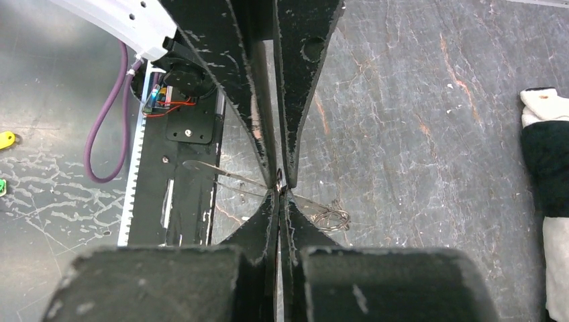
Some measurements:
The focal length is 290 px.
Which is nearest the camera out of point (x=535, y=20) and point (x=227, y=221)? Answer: point (x=227, y=221)
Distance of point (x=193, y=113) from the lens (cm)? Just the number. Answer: 44.6
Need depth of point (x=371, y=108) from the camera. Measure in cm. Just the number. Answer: 48.4
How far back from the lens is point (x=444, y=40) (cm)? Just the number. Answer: 51.7
